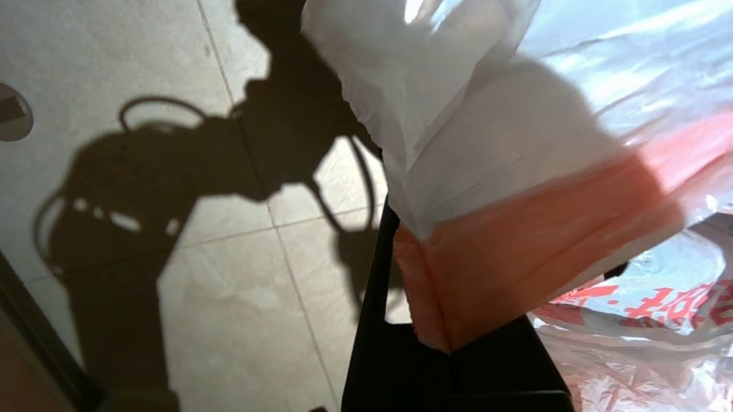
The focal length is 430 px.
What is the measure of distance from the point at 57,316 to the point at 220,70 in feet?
1.195

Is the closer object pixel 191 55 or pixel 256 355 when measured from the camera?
pixel 191 55

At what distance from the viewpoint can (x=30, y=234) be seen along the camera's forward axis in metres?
0.484

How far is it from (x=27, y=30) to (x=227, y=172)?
214 mm

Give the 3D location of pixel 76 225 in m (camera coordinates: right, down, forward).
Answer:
(-0.319, 0.022, 0.482)

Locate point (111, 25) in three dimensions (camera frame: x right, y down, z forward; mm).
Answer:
(-236, -168, 408)

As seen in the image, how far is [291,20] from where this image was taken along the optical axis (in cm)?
41.1

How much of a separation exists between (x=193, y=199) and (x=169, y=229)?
1.89 inches

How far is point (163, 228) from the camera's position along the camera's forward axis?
487mm

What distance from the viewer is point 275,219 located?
1.602 ft

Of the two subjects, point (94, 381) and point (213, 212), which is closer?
point (213, 212)

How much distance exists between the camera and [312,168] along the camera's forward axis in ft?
1.533

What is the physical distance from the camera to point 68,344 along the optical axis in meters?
0.542

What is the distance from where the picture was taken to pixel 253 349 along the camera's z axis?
55.8cm

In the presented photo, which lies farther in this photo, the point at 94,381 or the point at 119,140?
the point at 94,381

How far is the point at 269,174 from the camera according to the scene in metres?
0.468

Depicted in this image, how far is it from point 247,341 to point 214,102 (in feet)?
0.985

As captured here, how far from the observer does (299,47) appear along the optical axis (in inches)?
16.54

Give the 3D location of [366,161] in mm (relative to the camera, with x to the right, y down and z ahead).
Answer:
(-1, -48, 467)

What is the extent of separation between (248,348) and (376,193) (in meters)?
0.266

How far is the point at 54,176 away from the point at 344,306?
0.346m
